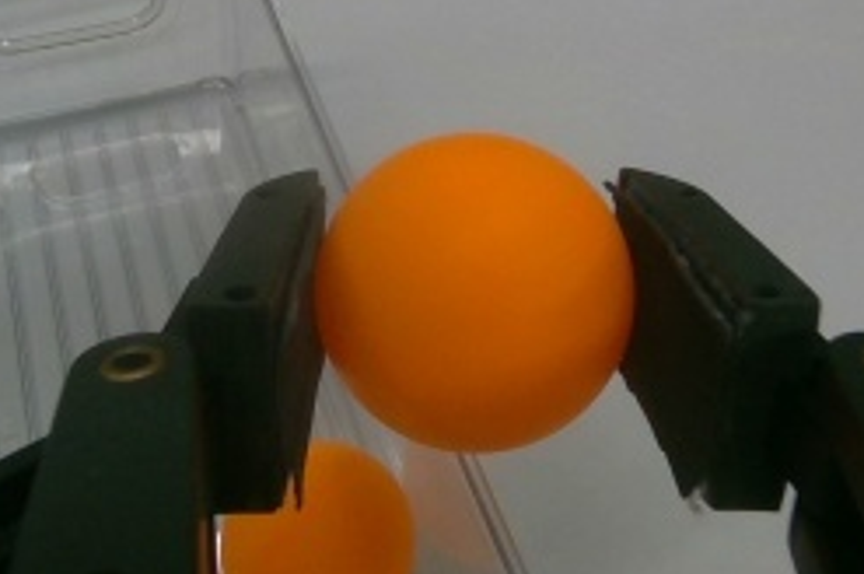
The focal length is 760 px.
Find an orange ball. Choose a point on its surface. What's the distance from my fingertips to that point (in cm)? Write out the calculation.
Where the fingertips would meet: pixel (460, 236), depth ≈ 11.4 cm
Orange ball: pixel (473, 264), depth ≈ 7.4 cm
Forward = object depth − fingertip depth = 7.4 − 11.4 = -4.0 cm
Right of the fingertips ≈ -0.2 cm
Down from the fingertips ≈ 0.0 cm
Total distance = √(forward² + right² + down²) = √((-4.0)² + (-0.2)² + 0.0²) = 4.0 cm
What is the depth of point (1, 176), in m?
0.228
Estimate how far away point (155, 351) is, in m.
0.072
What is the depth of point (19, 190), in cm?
22.7
